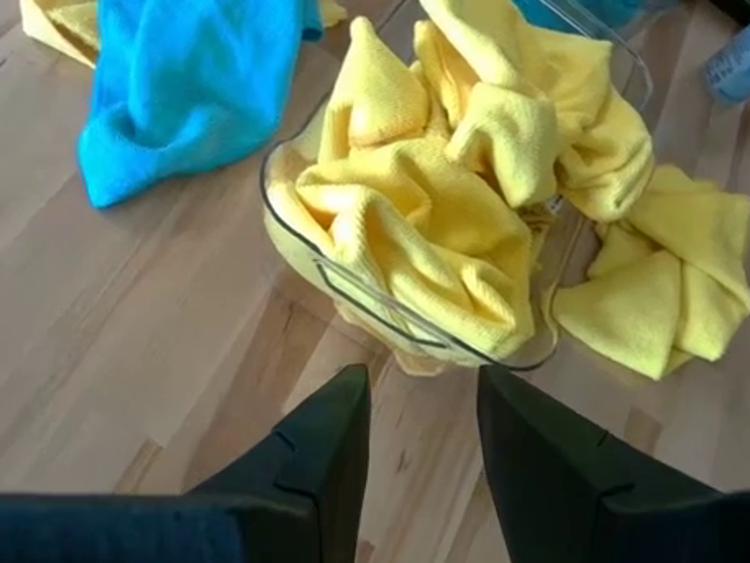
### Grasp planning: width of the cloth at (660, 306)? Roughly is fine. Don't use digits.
thirteen centimetres

